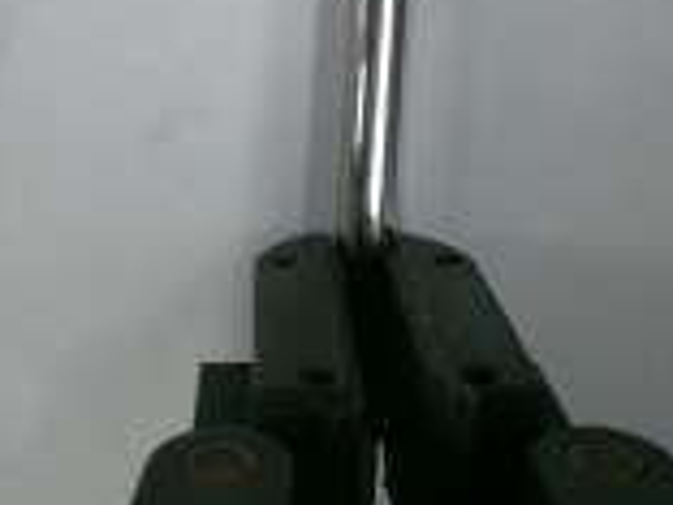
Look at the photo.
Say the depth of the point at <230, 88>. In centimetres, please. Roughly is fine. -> about 10 cm
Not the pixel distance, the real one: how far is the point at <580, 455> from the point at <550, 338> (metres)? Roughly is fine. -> about 0.05 m
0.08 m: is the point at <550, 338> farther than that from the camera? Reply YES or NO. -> YES
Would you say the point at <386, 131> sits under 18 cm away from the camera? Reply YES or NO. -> YES
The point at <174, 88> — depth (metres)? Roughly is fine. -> about 0.10 m
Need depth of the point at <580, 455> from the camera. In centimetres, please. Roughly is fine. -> about 7 cm
